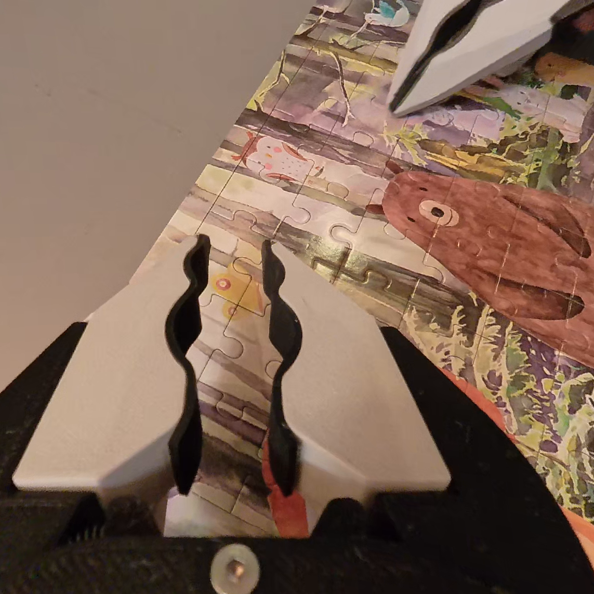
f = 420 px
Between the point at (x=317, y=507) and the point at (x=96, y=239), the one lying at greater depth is the point at (x=96, y=239).
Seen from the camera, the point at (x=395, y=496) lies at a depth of 6.6 centimeters.
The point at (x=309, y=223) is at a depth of 19.0 centimeters.
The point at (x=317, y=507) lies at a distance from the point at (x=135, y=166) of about 16.7 centimeters.
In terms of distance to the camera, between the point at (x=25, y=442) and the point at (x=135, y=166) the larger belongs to the point at (x=135, y=166).
